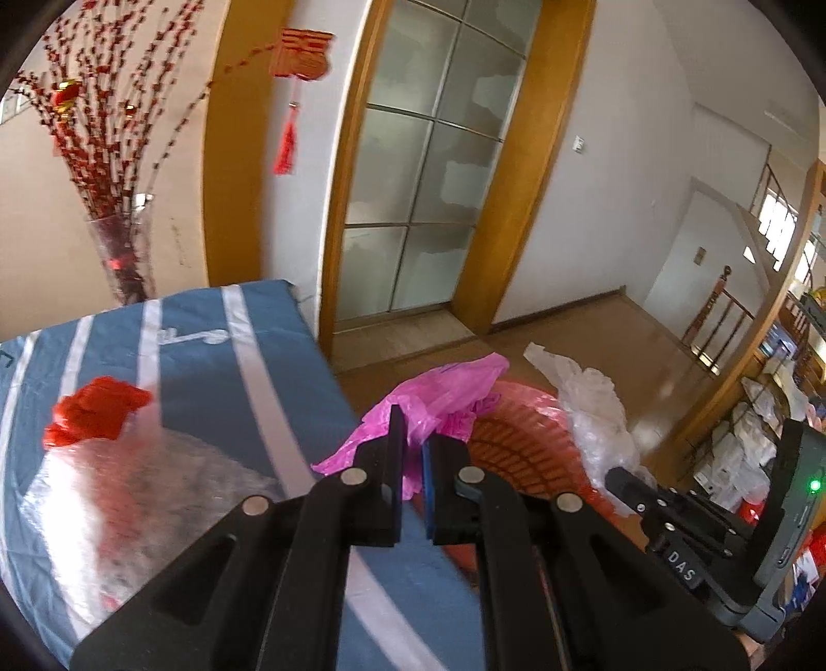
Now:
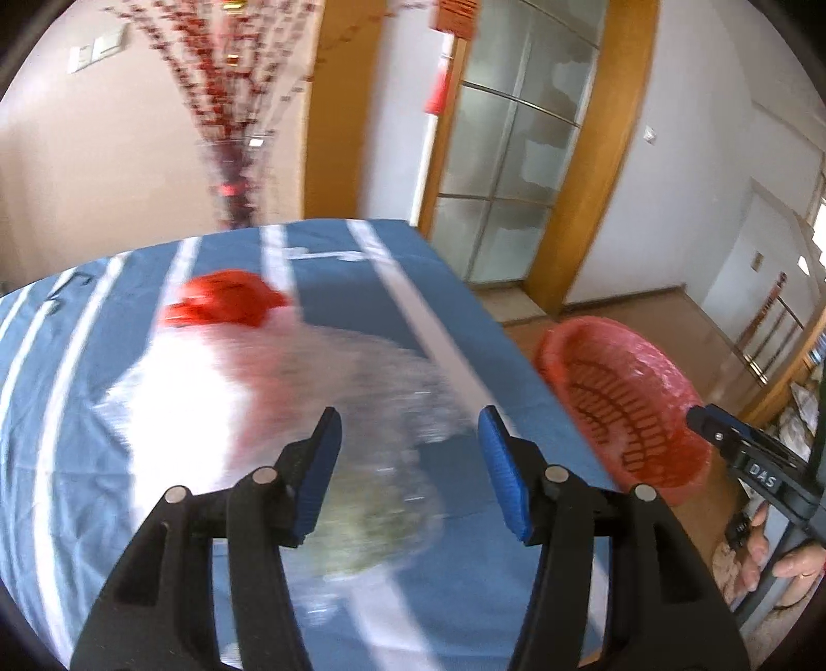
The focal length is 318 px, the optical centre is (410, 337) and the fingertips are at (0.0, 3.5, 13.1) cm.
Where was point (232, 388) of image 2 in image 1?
[87, 511]
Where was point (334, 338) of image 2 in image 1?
[174, 450]
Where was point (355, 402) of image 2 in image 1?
[189, 512]
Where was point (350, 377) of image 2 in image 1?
[183, 491]
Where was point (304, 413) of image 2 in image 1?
[146, 529]
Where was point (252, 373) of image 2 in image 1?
[102, 495]
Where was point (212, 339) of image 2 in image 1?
[76, 459]
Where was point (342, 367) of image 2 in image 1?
[177, 481]
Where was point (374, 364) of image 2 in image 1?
[203, 477]
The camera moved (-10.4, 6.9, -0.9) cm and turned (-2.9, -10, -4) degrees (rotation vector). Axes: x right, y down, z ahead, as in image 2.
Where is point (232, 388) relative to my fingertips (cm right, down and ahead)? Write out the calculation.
In image 1: (87, 511)
Lens distortion: too large to triangulate
Depth by eye: about 15.1 cm
Right of the camera: about -9.6 cm
Down from the camera: about 2.8 cm
From the fingertips = (right, down, depth) - fingertips = (-9.6, 2.8, 15.1) - (0.0, 3.5, 13.1) = (-9.6, -0.7, 2.0) cm
Would closing now pinch that exact spot? no
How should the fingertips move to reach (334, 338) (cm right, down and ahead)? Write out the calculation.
In image 1: (174, 450)
Lens distortion: too large to triangulate
Depth by eye: about 24.0 cm
Right of the camera = (x - centre x) * depth / focal length = (334 - 410) * 24.0 / 318 = -5.7 cm
Down from the camera = (y - centre y) * depth / focal length = (338 - 337) * 24.0 / 318 = 0.1 cm
From the fingertips = (right, down, depth) - fingertips = (-5.7, 0.1, 24.0) - (0.0, 3.5, 13.1) = (-5.7, -3.4, 10.9) cm
Would closing now pinch that exact spot? no
